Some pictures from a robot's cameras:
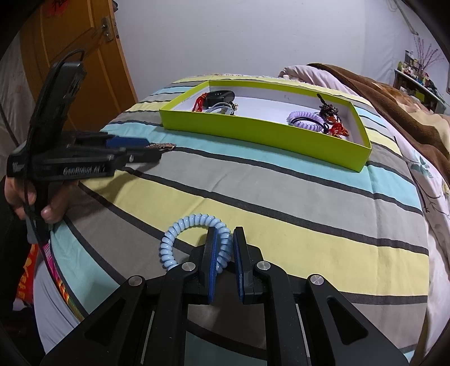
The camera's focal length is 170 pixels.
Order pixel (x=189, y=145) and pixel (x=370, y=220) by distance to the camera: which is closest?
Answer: pixel (x=370, y=220)
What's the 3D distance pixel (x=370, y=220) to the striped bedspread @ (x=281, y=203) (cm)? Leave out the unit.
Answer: 9.1
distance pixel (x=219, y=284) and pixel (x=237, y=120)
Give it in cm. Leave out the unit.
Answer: 16.0
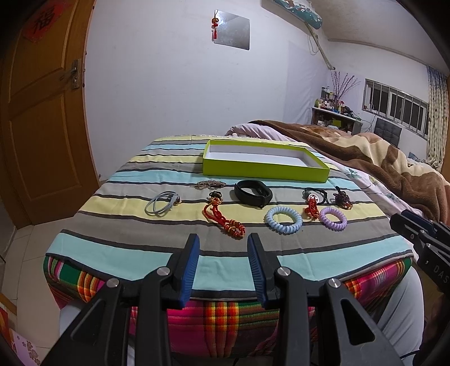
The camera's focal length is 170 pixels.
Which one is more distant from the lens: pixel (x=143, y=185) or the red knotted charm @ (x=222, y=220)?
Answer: pixel (x=143, y=185)
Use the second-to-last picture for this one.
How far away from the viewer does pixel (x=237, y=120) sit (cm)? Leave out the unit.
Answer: 18.0
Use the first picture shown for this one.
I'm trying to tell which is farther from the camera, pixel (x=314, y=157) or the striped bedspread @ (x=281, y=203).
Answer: pixel (x=314, y=157)
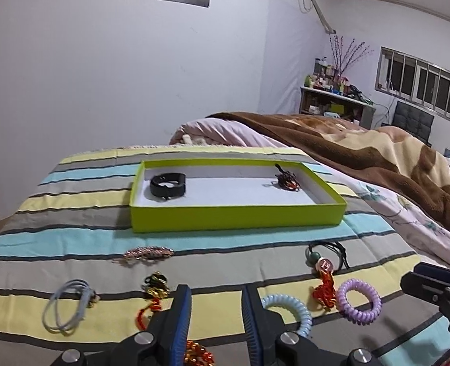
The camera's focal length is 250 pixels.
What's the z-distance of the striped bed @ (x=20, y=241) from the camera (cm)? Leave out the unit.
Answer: 21.5
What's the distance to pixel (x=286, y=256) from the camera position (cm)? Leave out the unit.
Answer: 24.7
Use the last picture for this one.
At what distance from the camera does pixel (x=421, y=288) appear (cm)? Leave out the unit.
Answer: 13.4
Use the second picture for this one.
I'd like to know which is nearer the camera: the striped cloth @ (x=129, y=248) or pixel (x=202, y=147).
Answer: striped cloth @ (x=129, y=248)
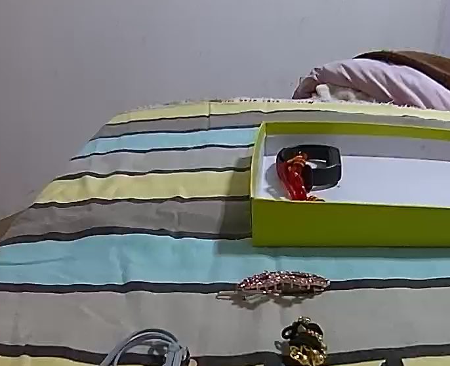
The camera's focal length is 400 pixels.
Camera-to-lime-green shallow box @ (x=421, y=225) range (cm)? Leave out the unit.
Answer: 23.1
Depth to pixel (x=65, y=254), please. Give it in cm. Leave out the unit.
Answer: 26.5
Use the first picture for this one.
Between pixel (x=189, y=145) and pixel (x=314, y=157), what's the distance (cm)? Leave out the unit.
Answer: 14.8
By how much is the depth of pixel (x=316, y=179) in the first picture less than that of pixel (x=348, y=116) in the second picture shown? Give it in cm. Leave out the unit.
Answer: 159.0
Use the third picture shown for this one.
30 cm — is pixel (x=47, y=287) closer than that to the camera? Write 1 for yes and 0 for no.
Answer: 1
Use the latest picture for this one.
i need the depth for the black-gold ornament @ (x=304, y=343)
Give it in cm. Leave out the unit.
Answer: 17.6
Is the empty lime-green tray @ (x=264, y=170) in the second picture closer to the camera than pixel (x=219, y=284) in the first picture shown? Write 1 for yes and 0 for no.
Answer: 0
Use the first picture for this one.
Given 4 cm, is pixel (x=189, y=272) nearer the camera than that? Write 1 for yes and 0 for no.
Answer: 0
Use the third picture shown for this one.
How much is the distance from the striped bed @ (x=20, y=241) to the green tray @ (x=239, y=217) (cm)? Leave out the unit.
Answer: 27.4
